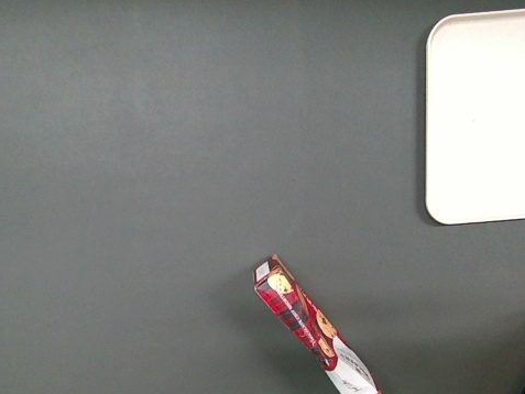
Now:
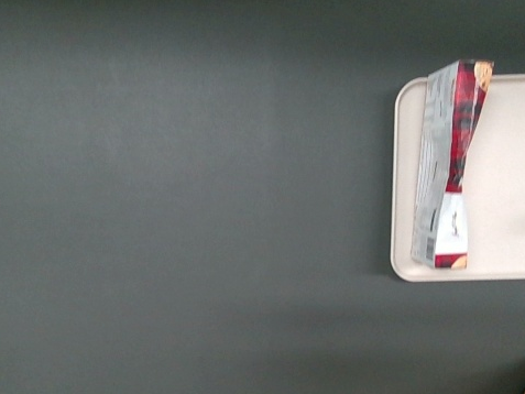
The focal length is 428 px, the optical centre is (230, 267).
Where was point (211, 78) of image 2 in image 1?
[239, 24]
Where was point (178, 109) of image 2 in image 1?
[206, 58]
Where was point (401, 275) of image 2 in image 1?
[436, 219]
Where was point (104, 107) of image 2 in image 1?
[128, 59]
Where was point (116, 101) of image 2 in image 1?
[141, 53]
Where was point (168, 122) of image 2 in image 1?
[197, 73]
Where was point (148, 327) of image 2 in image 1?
[183, 287]
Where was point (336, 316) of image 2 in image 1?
[373, 264]
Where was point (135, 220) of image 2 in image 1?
[167, 177]
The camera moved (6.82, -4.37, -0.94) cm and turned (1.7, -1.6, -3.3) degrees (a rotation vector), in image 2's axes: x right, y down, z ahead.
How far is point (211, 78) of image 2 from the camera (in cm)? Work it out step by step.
In image 1: (239, 24)
Lens distortion: small
Without the rotation = (239, 24) rotated by (-1.7, 1.6, 3.3) degrees = (264, 41)
Disparity in x = 264 - 211 = 53 px
Pixels from centre = 264 - 230 = 34 px
Depth = (focal length * move right - pixels from centre * move ahead) / disparity = (428 * 6.82 - 34 * (-0.94)) / 53 = (2918.96 - (-31.96)) / 53 = 2950.92 / 53 = 55.7 cm
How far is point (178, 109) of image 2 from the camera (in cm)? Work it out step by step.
In image 1: (206, 58)
Lens distortion: small
Without the rotation = (206, 58) rotated by (-1.7, 1.6, 3.3) degrees = (230, 73)
Disparity in x = 230 - 178 = 52 px
Pixels from centre = 230 - 230 = 0 px
Depth = (focal length * move right - pixels from centre * move ahead) / disparity = (428 * 6.82 - 0 * (-0.94)) / 52 = (2918.96 - 0) / 52 = 2918.96 / 52 = 56.1 cm
